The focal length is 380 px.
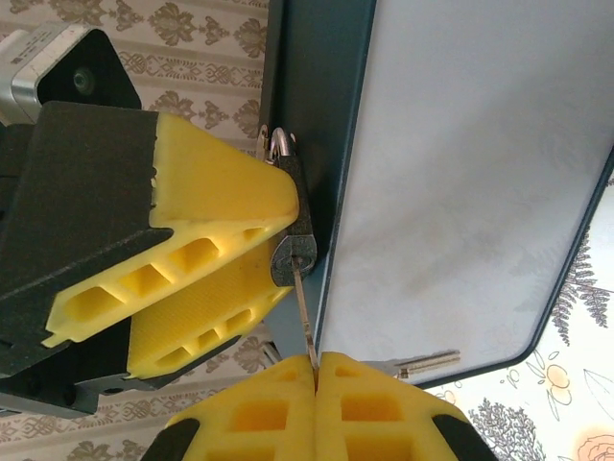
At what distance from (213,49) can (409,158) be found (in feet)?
2.087

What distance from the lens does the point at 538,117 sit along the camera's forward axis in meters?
0.110

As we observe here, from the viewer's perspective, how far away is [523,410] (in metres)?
0.189

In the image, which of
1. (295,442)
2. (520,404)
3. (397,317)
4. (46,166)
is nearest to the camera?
(295,442)

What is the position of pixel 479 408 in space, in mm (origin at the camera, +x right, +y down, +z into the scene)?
(99, 104, 217)

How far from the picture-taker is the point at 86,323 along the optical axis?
3.22 inches

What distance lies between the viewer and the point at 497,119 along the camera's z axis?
10.5cm

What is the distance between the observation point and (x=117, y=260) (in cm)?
7.4

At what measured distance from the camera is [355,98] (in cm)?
9.0

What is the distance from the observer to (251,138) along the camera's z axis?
2.189ft

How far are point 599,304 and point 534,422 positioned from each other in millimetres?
70

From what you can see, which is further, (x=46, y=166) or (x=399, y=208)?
(x=399, y=208)

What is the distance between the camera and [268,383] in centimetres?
7.5

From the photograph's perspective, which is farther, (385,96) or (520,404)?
(520,404)

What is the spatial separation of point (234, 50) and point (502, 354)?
2.109ft

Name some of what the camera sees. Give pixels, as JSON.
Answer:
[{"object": "key", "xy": [305, 323]}]

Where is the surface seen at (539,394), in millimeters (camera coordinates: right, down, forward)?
(113, 80, 181)

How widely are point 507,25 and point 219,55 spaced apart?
0.634m
